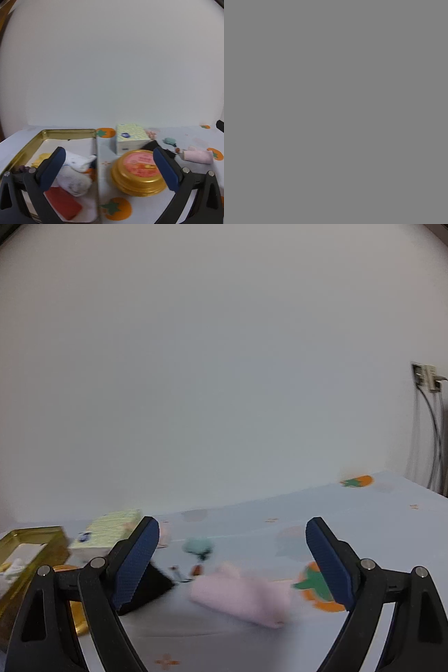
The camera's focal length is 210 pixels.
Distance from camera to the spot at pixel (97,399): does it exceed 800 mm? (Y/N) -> N
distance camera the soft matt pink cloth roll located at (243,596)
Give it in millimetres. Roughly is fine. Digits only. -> 173
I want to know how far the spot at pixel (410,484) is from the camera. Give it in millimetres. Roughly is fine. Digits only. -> 343
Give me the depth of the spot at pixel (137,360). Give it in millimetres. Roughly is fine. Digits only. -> 387
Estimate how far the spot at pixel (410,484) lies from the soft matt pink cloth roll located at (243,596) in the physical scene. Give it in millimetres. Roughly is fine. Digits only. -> 451
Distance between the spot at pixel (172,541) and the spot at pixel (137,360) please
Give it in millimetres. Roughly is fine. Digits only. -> 356
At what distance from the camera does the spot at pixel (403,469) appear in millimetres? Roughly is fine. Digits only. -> 469
